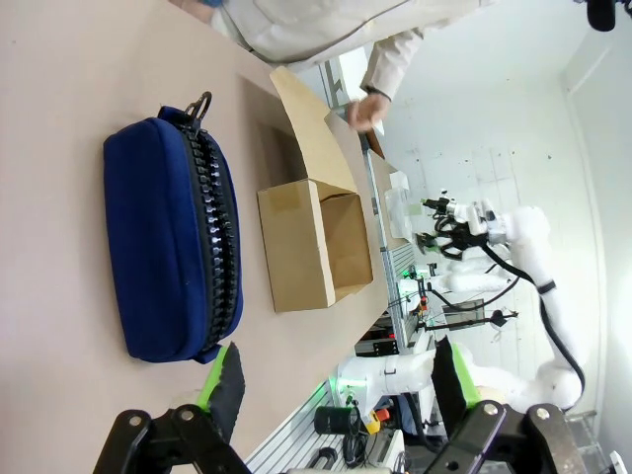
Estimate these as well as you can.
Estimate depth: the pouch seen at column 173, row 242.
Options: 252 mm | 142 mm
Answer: 252 mm
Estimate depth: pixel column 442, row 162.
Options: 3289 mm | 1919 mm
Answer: 3289 mm
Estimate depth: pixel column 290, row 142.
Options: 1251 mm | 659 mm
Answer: 659 mm
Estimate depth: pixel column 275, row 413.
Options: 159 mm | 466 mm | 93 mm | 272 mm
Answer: 466 mm
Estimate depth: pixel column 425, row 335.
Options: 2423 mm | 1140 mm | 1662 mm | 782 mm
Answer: 2423 mm
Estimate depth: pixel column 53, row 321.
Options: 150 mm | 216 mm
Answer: 216 mm
